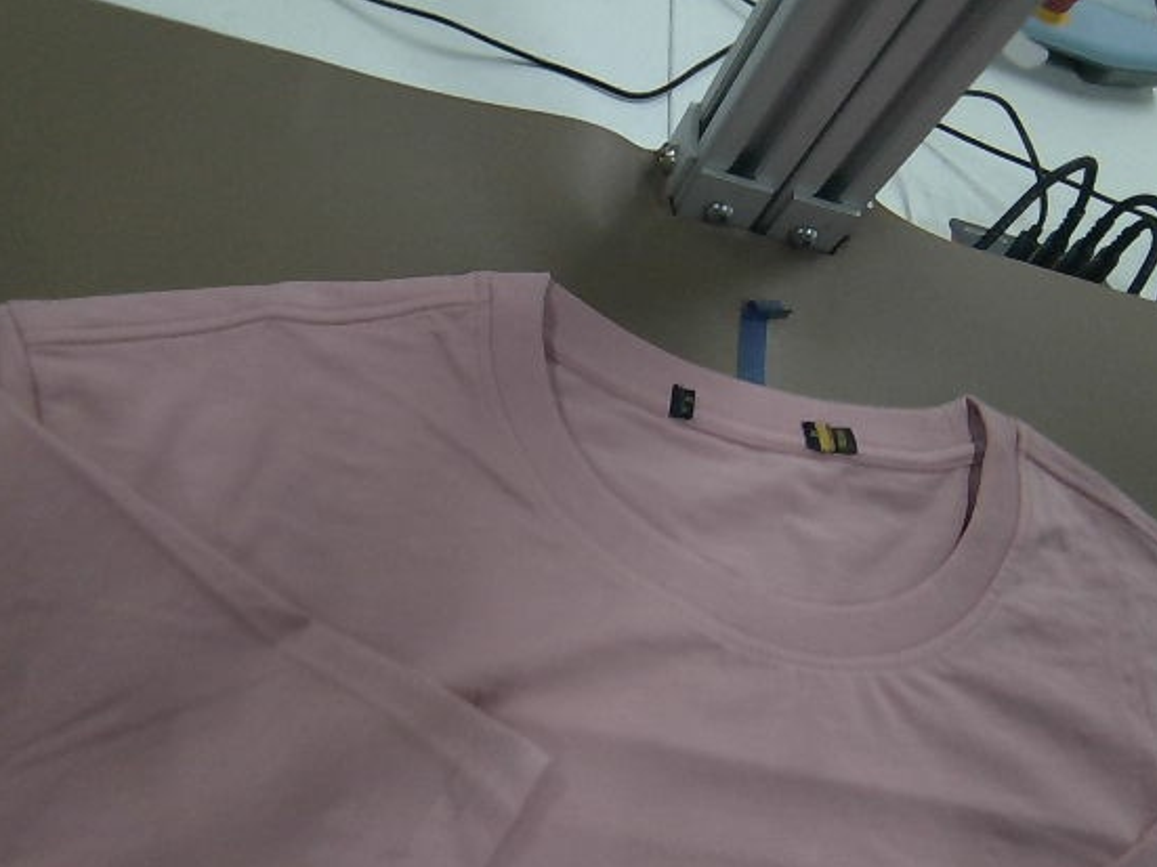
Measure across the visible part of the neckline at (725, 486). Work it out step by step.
Actual size ≈ 16.7 cm
Edge pixels: (510, 425), (1001, 564)
Size in pixels = √((1001 − 510)² + (564 − 425)²) = 510 px
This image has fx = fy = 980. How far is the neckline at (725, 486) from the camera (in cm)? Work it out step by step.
Distance from the camera = focal length × actual size / size in pixels = 980 × 16.7 / 510 = 32.1 cm
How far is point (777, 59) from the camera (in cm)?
28.3
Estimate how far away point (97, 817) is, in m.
0.215
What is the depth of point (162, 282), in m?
0.276
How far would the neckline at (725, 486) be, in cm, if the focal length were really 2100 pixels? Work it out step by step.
Distance from the camera = focal length × actual size / size in pixels = 2100 × 16.7 / 510 = 68.8 cm
